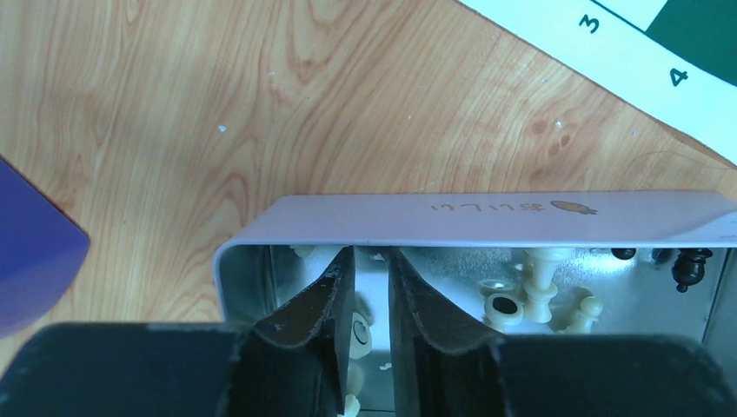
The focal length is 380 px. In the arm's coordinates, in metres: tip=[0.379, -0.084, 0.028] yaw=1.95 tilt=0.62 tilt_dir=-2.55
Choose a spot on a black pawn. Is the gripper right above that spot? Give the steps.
Black pawn: pixel (687, 269)
Spot straight below the gripper: (376, 244)
Gap right in the image ≈ 0.120 m
Gap up in the image ≈ -0.001 m
Image right, in the arm's axes = (cos(yaw), sin(yaw)) = (cos(1.95), sin(1.95)) = (-0.370, 0.929)
Image up, in the arm's axes = (-sin(yaw), cos(yaw)) = (-0.929, -0.370)
Move = gap right * image right + gap up * image up = 0.120 * (-0.370, 0.929) + (-0.001) * (-0.929, -0.370) = (-0.043, 0.112) m
New position = tip + move = (0.379, -0.084) + (-0.043, 0.112) = (0.336, 0.028) m
Distance to move = sqrt((-0.043)^2 + 0.112^2) = 0.120 m
Lined up (within 0.02 m)? 0.120 >= 0.02, so no
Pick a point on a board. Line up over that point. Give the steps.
Board: pixel (651, 47)
Spot straight below the gripper: (376, 244)
Gap right in the image ≈ 0.096 m
Gap up in the image ≈ 0.079 m
Image right, in the arm's axes = (cos(yaw), sin(yaw)) = (cos(1.95), sin(1.95)) = (-0.370, 0.929)
Image up, in the arm's axes = (-sin(yaw), cos(yaw)) = (-0.929, -0.370)
Move = gap right * image right + gap up * image up = 0.096 * (-0.370, 0.929) + 0.079 * (-0.929, -0.370) = (-0.109, 0.060) m
New position = tip + move = (0.379, -0.084) + (-0.109, 0.060) = (0.270, -0.024) m
Distance to move = sqrt((-0.109)^2 + 0.060^2) = 0.124 m
Lined up before moving (within 0.02 m)? 0.124 >= 0.02, so no
